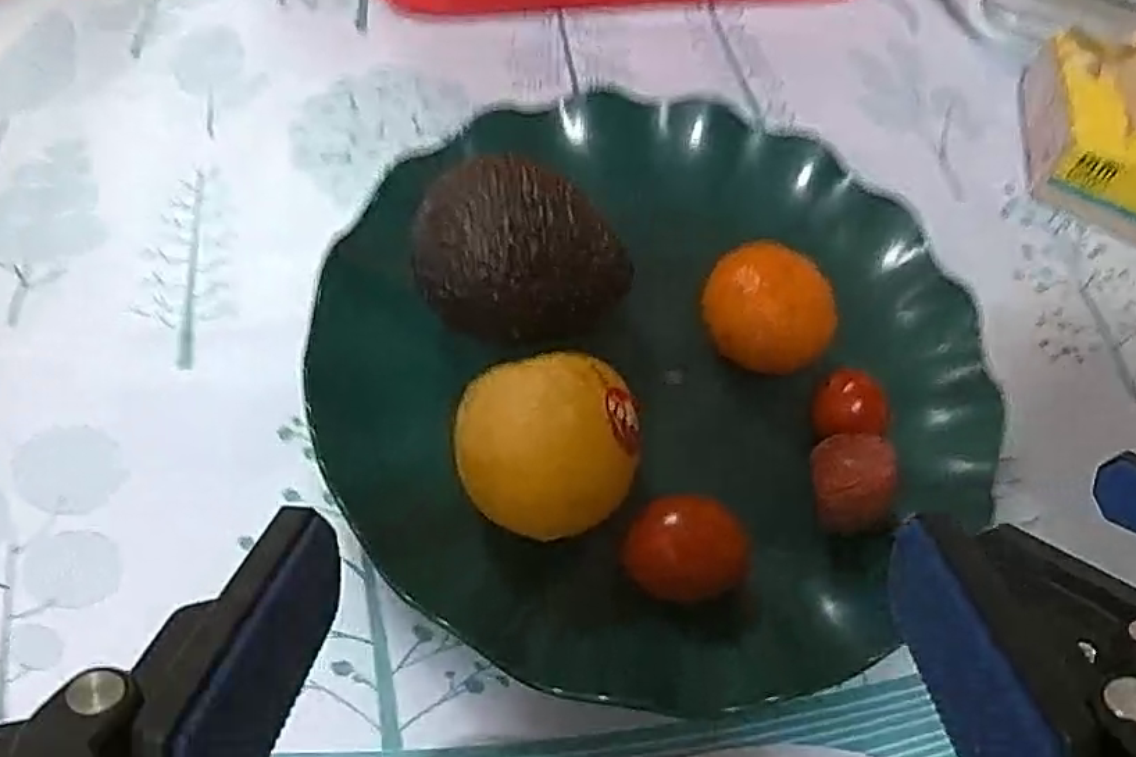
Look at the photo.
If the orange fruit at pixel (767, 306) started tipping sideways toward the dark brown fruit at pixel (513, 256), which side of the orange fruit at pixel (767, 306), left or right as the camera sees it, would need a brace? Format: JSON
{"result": "left"}
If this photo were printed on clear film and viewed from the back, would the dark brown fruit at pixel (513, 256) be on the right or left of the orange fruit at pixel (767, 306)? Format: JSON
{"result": "right"}
